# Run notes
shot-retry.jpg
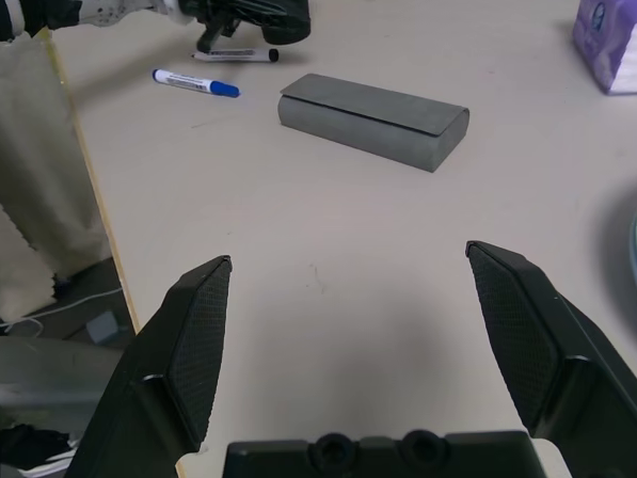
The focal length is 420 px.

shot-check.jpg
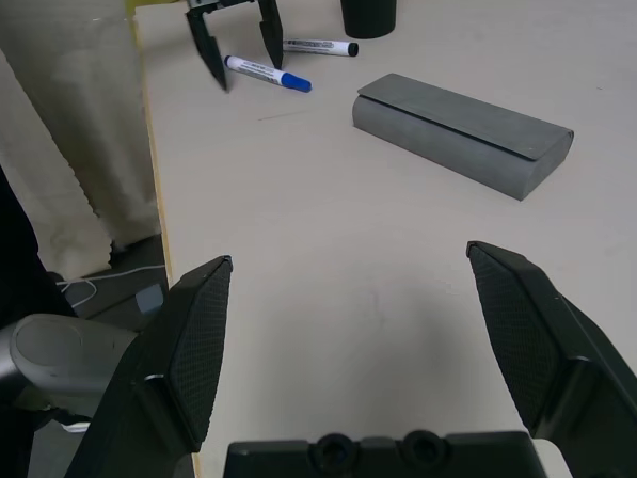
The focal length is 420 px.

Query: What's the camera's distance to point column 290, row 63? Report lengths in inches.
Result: 17.7
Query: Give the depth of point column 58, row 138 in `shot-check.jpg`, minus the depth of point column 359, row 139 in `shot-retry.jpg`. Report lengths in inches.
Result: 29.2
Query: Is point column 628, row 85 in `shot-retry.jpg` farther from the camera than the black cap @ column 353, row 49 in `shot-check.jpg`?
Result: No.
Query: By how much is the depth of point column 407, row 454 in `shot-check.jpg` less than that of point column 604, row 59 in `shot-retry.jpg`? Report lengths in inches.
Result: 11.2
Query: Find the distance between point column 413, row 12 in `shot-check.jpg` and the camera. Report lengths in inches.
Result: 19.9
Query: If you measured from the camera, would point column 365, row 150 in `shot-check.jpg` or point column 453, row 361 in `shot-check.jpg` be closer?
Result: point column 453, row 361 in `shot-check.jpg`
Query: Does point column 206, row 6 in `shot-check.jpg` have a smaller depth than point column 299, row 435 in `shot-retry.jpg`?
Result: No.
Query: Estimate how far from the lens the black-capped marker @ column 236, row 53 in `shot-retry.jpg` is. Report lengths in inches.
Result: 19.0
